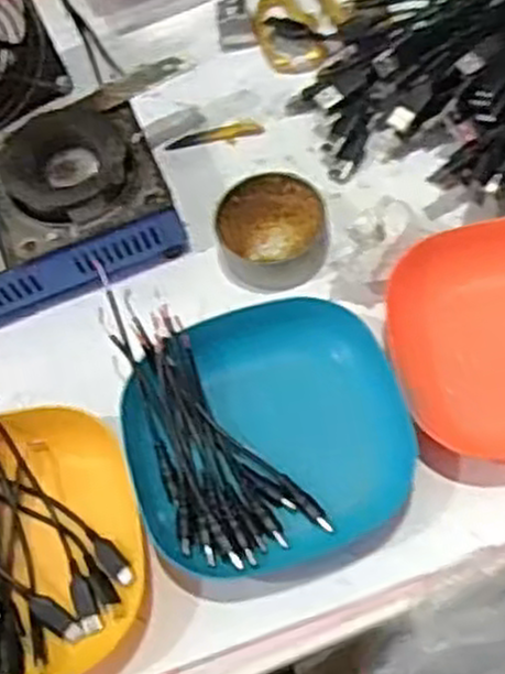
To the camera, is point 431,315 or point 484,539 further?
point 431,315

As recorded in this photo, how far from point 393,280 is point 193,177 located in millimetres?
156

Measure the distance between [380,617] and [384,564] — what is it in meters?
0.026

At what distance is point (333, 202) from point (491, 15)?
0.153 m

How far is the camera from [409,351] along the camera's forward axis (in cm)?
46.0

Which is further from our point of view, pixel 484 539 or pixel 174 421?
pixel 174 421

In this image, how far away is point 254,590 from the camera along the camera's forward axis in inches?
16.48

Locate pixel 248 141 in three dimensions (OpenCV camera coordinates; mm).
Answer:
(0, -123, 562)

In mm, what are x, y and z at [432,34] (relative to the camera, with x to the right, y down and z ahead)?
(113, -186, 534)

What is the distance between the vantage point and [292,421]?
1.474ft

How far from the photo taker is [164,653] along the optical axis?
0.416m

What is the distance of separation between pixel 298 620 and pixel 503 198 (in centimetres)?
26.2

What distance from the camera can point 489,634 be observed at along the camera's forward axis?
0.368m

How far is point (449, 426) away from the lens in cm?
44.2

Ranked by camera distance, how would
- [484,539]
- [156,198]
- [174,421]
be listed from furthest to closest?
[156,198], [174,421], [484,539]

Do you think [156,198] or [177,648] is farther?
[156,198]

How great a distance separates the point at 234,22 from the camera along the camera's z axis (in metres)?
0.591

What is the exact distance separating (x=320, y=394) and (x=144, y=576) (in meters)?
0.126

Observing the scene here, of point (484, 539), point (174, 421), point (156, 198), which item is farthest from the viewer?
point (156, 198)

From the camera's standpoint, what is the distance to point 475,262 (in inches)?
18.34

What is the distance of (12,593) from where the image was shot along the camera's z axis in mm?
430

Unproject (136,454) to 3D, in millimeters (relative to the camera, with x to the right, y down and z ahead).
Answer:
(-56, 60, 442)

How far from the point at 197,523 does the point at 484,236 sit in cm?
21.8
